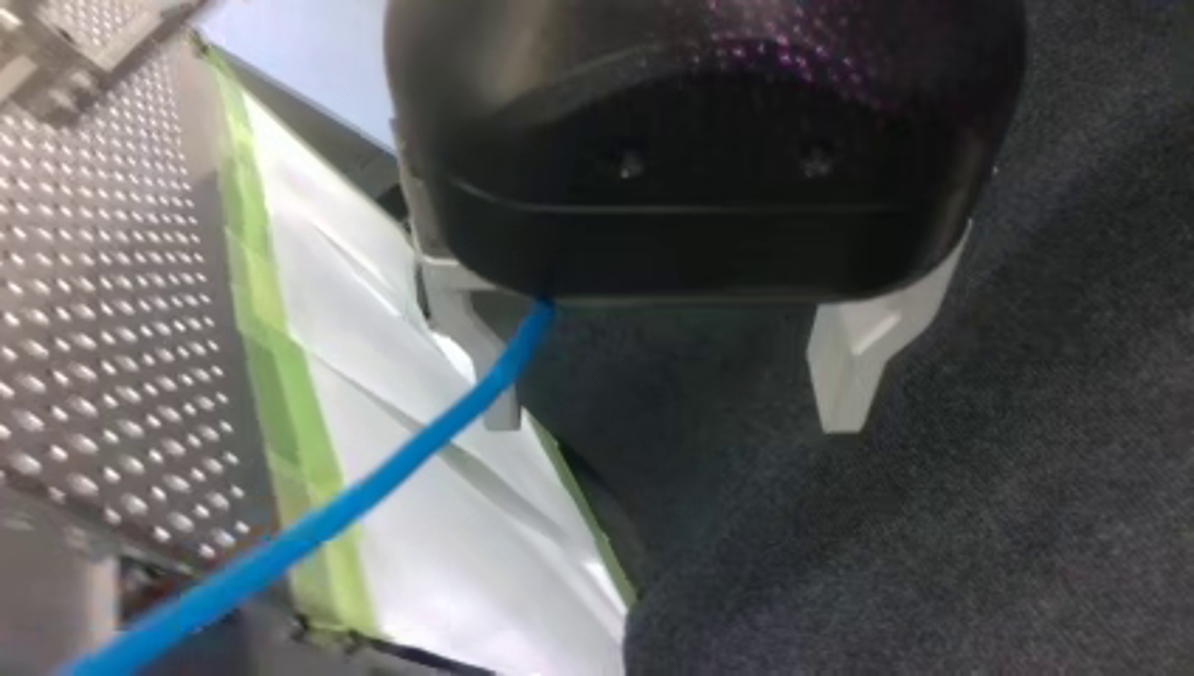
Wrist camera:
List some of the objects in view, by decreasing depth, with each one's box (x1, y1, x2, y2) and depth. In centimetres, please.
- white plastic sheet: [245, 101, 625, 673], 56.0 cm
- perforated metal panel: [0, 0, 273, 566], 34.1 cm

